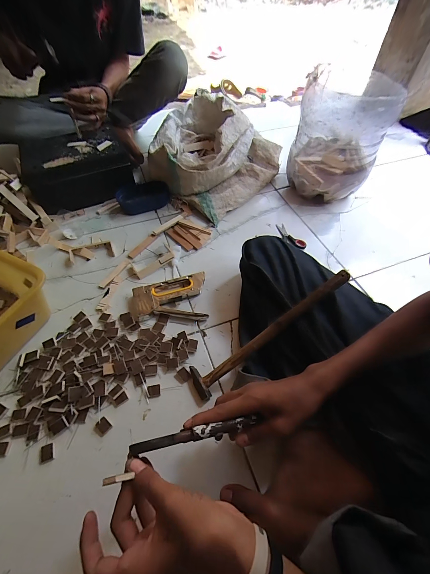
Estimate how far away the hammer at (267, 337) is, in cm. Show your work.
Edge pixels: (197, 394), (343, 270)
Physical size across the line of sight ≈ 34.5 cm
Size in the image = √((343 - 197)² + (394 - 270)²) = 192 px
Focal length ≈ 260 px
Distance = focal length · physical size / size in the image = 260 · 34.5 / 192 = 46.7 cm
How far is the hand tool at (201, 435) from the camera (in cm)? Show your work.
Edge pixels: (128, 449), (255, 423)
Physical size across the line of sight ≈ 15.4 cm
Size in the image = √((255 - 128)² + (449 - 423)²) = 130 px
Distance = focal length · physical size / size in the image = 260 · 15.4 / 130 = 30.8 cm
